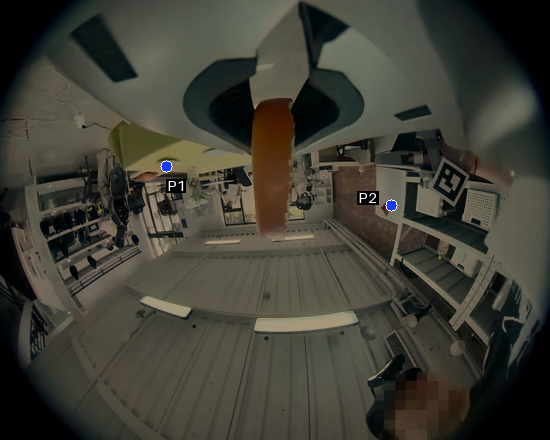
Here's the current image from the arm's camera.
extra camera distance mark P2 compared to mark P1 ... 0.79 m
